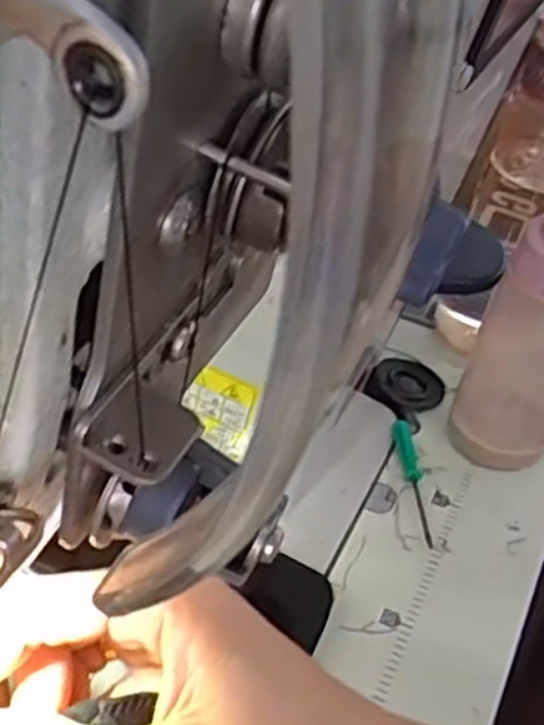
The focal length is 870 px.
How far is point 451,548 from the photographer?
1.747 feet

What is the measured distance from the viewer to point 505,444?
1.874 ft

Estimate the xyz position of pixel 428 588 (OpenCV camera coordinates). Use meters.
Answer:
(0.093, 0.134, 0.509)

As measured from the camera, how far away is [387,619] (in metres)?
0.49

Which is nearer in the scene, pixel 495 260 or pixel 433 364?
pixel 495 260

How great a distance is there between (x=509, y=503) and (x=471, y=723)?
15.5 cm

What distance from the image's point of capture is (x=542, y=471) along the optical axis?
56.6 cm

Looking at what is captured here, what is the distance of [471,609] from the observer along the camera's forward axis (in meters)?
0.50

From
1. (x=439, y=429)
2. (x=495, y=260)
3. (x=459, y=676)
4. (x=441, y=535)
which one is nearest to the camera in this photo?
(x=495, y=260)

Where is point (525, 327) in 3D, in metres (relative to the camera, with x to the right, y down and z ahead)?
(0.161, -0.021, 0.562)

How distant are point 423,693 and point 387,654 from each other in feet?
0.09

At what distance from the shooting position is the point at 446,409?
61.3 cm

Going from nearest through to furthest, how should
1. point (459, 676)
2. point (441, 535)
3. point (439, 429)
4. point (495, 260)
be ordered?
point (495, 260), point (459, 676), point (441, 535), point (439, 429)

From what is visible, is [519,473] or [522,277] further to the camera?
[519,473]

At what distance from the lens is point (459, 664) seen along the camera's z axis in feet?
1.56

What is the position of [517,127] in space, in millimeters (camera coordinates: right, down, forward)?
(159, -151, 583)

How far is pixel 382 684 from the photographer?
463 millimetres

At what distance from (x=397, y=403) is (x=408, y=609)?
6.43 inches

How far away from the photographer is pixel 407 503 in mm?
552

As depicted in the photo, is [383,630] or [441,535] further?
[441,535]

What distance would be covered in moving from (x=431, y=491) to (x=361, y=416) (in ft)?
0.24

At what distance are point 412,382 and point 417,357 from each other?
3.3 centimetres

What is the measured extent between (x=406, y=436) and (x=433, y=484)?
3.9 centimetres
